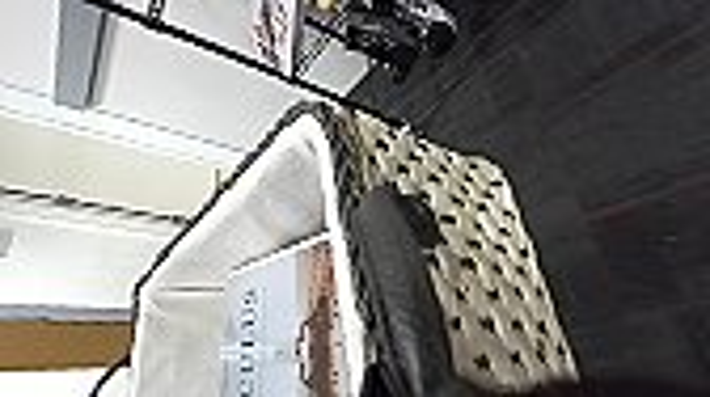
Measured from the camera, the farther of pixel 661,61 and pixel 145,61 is pixel 145,61.
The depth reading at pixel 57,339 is 1.3 m.
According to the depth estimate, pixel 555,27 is 1.1 m from the camera.
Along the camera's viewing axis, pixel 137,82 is 1.7 m out.
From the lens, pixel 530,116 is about 1.1 m away.
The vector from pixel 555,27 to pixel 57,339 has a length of 2.0 m.
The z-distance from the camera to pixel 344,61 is 1.7 m.
